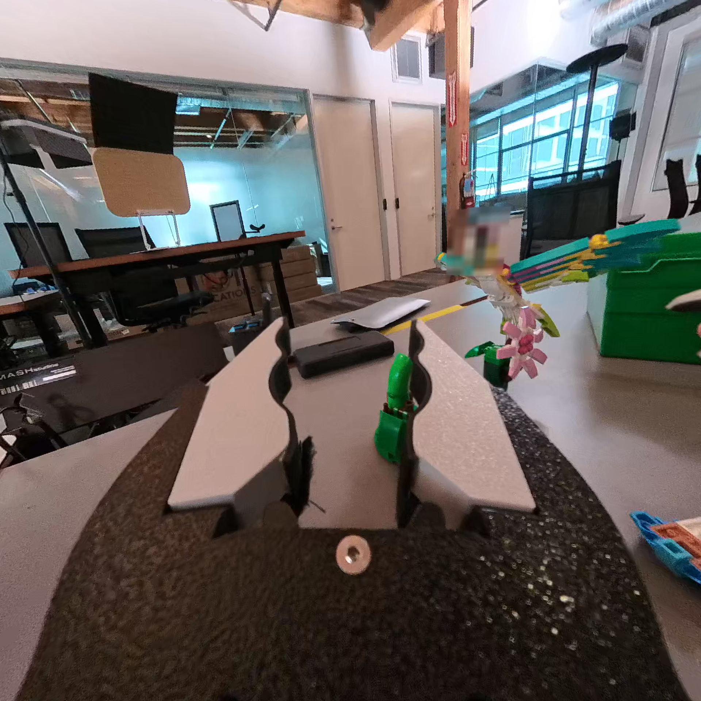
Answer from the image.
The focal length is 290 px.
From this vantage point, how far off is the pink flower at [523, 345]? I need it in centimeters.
24.8 cm

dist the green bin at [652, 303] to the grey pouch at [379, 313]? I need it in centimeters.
35.2 cm

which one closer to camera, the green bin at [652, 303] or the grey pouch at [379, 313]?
The green bin

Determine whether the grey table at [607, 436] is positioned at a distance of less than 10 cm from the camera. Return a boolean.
False

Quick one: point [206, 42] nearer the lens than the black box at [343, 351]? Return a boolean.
False

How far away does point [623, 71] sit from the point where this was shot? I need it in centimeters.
432.8 cm

